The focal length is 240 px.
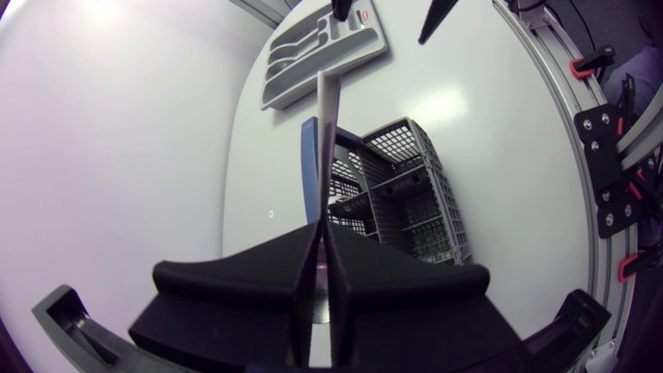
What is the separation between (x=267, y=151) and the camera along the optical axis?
0.576 metres

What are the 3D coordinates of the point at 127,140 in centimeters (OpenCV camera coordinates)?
(-53.3, -7.9, 48.1)

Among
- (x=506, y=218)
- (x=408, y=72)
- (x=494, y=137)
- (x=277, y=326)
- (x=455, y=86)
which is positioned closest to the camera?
(x=277, y=326)

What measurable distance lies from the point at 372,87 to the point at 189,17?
2.411ft

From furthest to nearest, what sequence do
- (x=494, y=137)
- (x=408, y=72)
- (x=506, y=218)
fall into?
(x=408, y=72) → (x=494, y=137) → (x=506, y=218)

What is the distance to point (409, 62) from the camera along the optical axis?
39.8 centimetres

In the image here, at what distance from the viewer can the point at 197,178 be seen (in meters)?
0.639

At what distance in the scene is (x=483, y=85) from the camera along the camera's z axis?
30.0 cm

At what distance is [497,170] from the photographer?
0.265 meters

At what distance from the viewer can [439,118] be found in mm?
340

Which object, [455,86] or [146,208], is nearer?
[455,86]

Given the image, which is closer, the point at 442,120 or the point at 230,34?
the point at 442,120

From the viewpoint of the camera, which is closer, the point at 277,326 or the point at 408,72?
the point at 277,326

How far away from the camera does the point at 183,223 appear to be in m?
0.576

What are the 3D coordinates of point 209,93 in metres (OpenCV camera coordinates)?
(-0.377, -0.254, 0.700)

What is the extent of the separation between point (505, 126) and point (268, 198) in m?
0.492

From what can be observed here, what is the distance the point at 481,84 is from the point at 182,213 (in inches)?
30.11

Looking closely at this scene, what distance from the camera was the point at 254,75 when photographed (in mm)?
759

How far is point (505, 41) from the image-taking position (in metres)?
0.277

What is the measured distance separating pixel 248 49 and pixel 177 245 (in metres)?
0.766

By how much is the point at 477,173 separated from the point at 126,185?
30.03 inches

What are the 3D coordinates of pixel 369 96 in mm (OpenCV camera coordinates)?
(93, -141, 437)

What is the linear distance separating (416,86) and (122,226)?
0.744m
